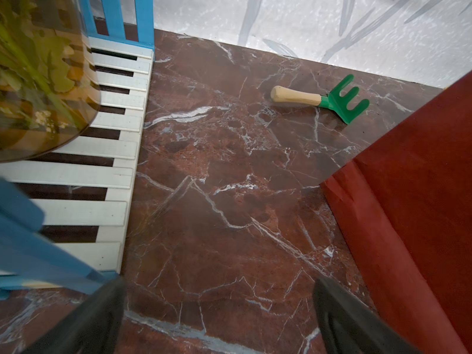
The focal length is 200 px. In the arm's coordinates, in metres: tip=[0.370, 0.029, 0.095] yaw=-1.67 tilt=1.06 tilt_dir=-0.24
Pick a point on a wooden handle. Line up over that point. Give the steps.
Wooden handle: pixel (281, 93)
Going straight down, the gripper lands at: (195, 299)
Gap right in the image ≈ 0.111 m
Gap up in the image ≈ 0.247 m
Image right, in the arm's axes = (cos(yaw), sin(yaw)) = (cos(-1.67), sin(-1.67)) = (-0.099, -0.995)
Image up, in the arm's axes = (-sin(yaw), cos(yaw)) = (0.995, -0.099)
Move = gap right × image right + gap up × image up = 0.111 × (-0.099, -0.995) + 0.247 × (0.995, -0.099) = (0.235, -0.135) m
New position = tip + move = (0.370, 0.029) + (0.235, -0.135) = (0.605, -0.106) m
Length of the move = √(0.235² + (-0.135)²) = 0.271 m
Already lined up (within 0.02 m)? 0.271 ≥ 0.02, so no
